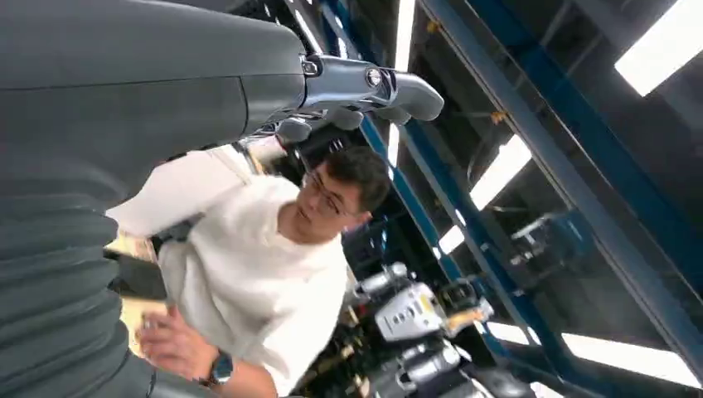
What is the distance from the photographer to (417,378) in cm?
169.6
